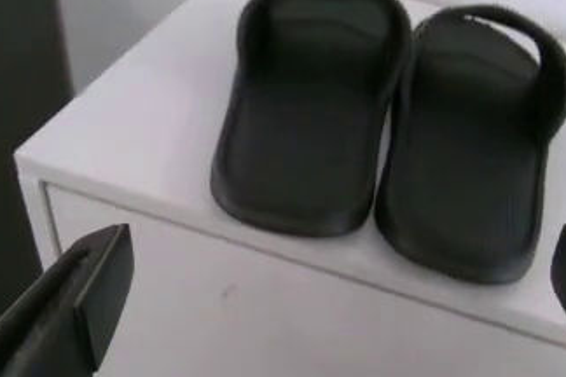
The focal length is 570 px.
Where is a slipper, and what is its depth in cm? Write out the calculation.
Position in the image: (324, 28)
Edge pixels: (234, 87), (384, 120)
Size in the image = sqrt((384 - 234)^2 + (120 - 87)^2) = 154 px
True size ≈ 9.0 cm
Distance = focal length * true size / size in the image = 570 * 9.0 / 154 = 33.3 cm
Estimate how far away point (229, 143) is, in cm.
31.1
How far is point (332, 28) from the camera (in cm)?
35.0
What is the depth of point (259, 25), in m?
0.340
